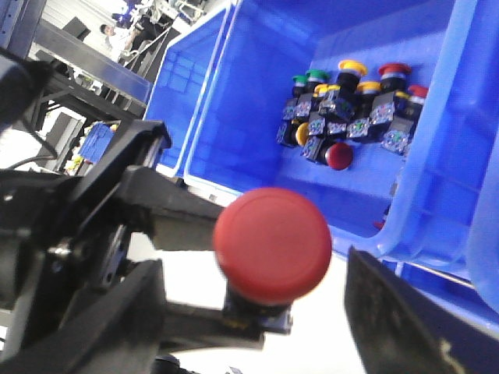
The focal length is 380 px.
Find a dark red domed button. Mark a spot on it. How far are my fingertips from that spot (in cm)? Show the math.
Where the fingertips would meet: pixel (257, 283), depth ≈ 11.7 cm
Dark red domed button: pixel (340, 153), depth ≈ 51.9 cm
Forward = object depth - fingertip depth = 51.9 - 11.7 = 40.2 cm
Right of the fingertips ≈ 12.3 cm
Down from the fingertips ≈ -6.5 cm
Straight-line distance = √(forward² + right² + down²) = √(40.2² + 12.3² + (-6.5)²) = 42.5 cm
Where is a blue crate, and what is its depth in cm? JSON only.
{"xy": [189, 62], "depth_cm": 106.7}
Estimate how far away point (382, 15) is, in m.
0.552
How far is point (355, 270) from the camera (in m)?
0.106
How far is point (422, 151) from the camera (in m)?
0.241
